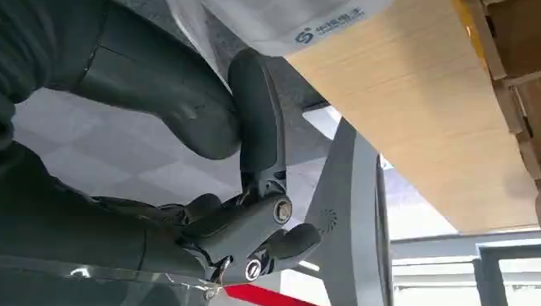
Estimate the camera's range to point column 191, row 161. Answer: about 2.23m
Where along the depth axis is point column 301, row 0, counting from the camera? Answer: about 0.16m
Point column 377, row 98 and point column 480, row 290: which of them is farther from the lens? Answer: point column 480, row 290
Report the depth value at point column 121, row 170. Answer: about 2.47m
